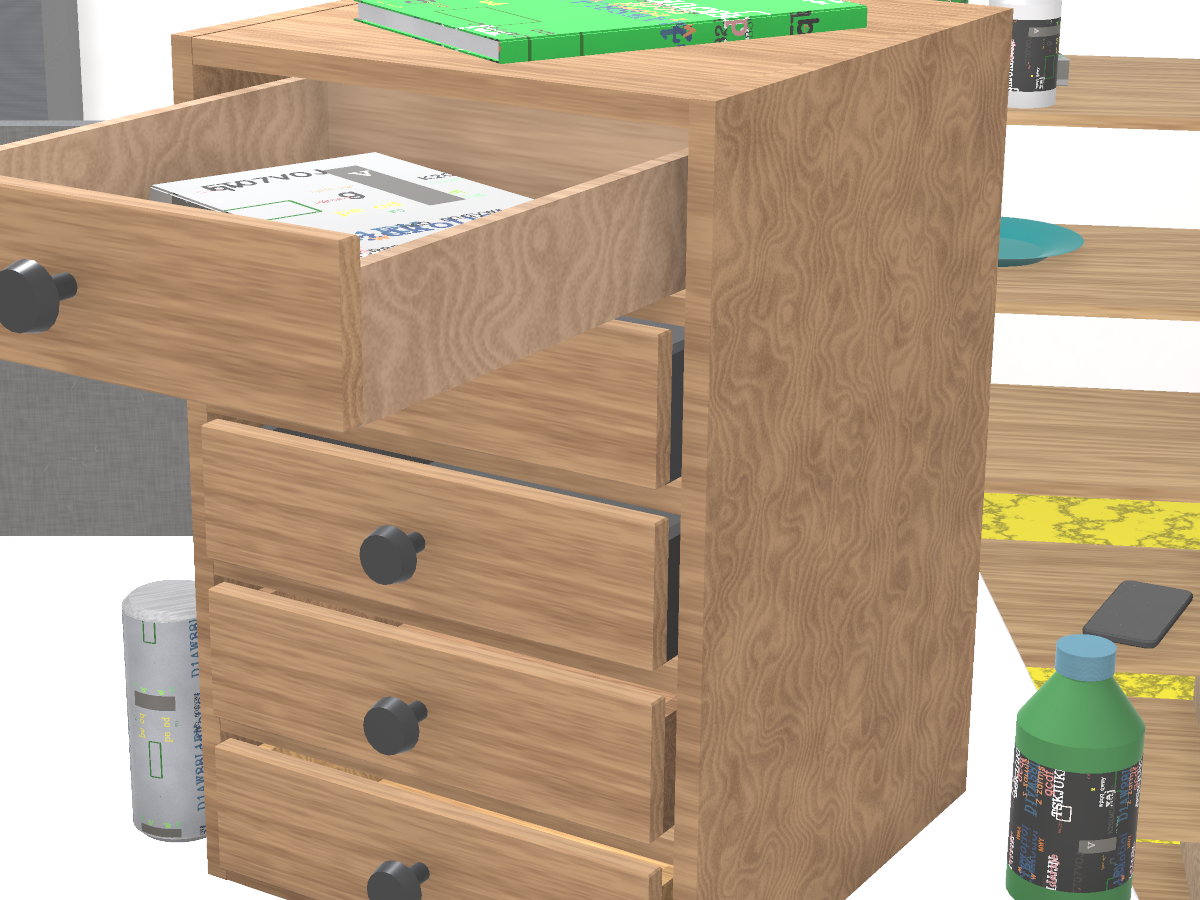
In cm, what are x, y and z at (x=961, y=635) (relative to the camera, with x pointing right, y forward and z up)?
(19.7, 138.3, -10.1)

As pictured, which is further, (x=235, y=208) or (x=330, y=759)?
(x=330, y=759)

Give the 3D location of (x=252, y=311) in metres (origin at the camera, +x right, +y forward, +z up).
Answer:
(-0.123, 0.902, 0.049)

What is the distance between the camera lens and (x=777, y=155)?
1.099 m

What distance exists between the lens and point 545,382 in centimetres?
111.4

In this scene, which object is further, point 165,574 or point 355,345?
point 165,574

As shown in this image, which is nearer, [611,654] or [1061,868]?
[611,654]

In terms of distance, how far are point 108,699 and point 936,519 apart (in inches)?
20.95

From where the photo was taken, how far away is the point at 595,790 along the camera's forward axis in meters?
1.160

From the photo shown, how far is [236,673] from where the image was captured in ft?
4.144

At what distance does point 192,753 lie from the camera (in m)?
1.344

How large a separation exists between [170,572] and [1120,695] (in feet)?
2.372

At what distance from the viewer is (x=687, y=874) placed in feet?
3.804

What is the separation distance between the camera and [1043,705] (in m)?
1.280

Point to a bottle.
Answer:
(1076, 781)

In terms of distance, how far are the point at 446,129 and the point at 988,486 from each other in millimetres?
1247

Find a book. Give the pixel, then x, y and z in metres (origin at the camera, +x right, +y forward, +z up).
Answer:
[600,23], at (0.000, 1.168, 0.196)

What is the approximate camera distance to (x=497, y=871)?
1.205 m

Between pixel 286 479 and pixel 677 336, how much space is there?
23.2 centimetres
